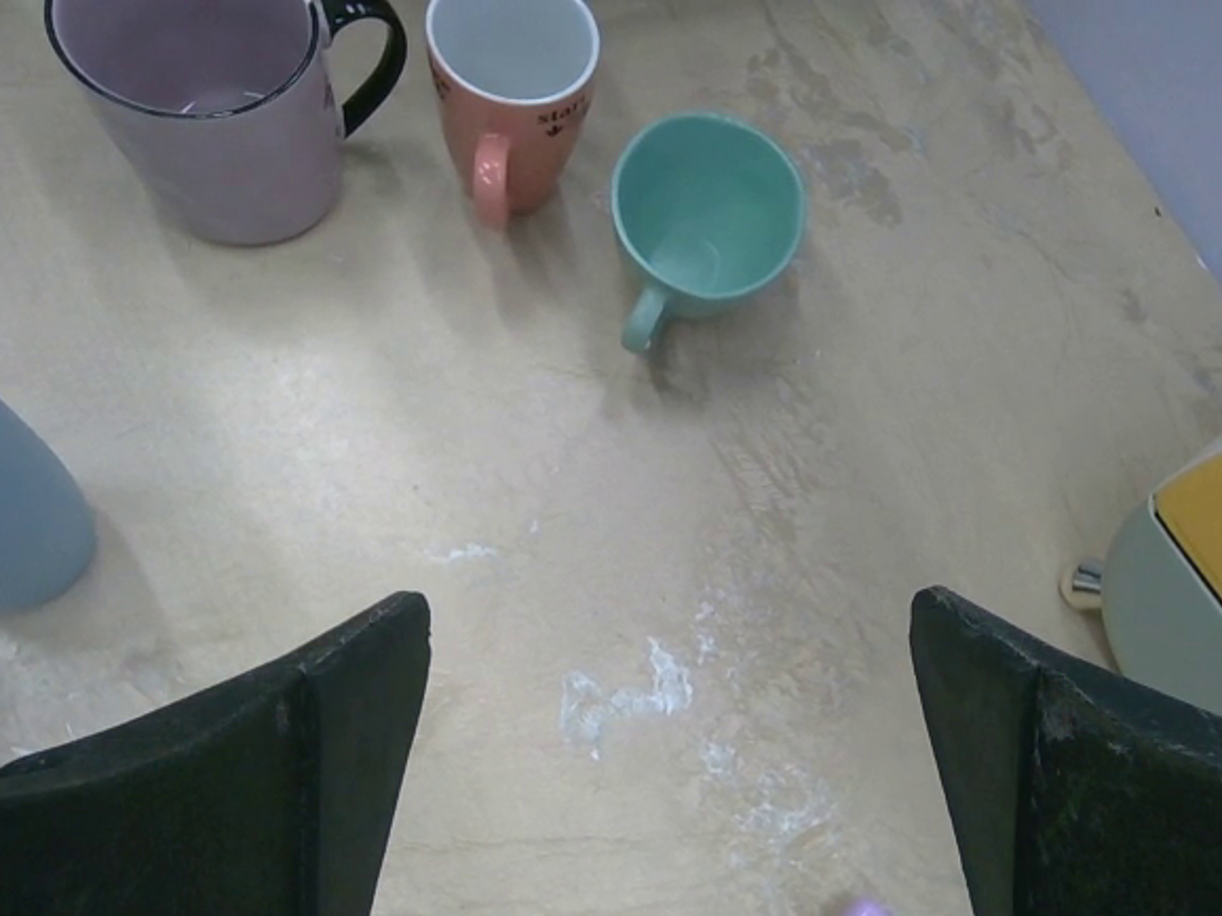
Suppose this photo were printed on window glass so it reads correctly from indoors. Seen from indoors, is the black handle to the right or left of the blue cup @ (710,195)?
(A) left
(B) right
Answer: A
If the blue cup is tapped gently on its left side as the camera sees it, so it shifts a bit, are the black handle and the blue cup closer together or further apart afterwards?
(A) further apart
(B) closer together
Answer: A
